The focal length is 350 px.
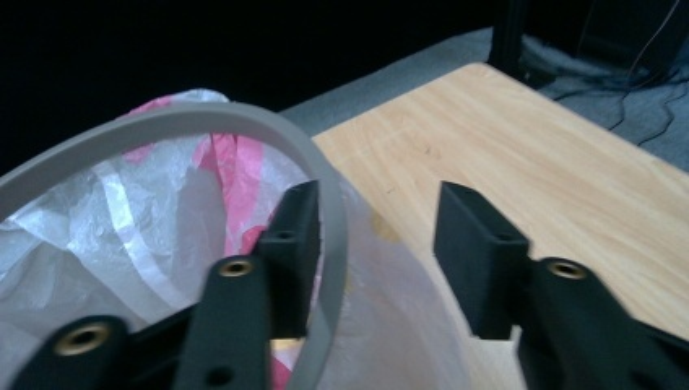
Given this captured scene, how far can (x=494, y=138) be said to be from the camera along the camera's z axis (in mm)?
487

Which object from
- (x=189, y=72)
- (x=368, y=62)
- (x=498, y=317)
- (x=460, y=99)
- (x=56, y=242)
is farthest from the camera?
(x=368, y=62)

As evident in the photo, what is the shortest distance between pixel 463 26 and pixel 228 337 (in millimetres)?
1747

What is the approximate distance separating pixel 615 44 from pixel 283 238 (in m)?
1.695

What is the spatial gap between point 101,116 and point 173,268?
3.735 ft

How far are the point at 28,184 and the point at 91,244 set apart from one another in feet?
0.150

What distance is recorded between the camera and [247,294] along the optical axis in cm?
6.3

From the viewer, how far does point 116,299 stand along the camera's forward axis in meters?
0.199

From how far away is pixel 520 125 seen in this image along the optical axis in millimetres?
493

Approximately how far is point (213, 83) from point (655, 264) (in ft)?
4.024

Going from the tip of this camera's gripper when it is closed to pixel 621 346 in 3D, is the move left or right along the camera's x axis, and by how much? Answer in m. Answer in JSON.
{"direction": "right", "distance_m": 0.032}

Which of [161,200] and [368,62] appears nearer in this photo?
[161,200]

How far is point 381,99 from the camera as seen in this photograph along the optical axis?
1401mm

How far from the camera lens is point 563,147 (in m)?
0.453

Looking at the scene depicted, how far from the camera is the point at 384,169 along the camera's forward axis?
0.490 m

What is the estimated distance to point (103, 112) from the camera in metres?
1.080

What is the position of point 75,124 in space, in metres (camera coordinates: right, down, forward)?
(-0.813, -0.213, 1.062)

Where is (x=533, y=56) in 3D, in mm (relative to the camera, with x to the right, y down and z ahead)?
(786, -574, 1454)

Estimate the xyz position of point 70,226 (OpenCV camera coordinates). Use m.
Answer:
(-0.152, 0.018, 0.195)

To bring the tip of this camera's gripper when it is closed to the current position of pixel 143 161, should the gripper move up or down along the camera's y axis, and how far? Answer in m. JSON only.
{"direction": "up", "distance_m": 0.025}

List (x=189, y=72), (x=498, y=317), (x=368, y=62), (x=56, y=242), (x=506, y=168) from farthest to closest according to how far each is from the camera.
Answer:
(x=368, y=62), (x=189, y=72), (x=506, y=168), (x=56, y=242), (x=498, y=317)

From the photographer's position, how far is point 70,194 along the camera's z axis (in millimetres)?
199

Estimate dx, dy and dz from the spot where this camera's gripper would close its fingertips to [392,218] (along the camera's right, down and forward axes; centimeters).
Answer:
(5.0, 2.3, 32.1)

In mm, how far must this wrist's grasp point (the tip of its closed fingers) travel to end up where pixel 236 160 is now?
105

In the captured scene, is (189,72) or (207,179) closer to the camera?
(207,179)

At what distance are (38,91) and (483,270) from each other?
50.42 inches
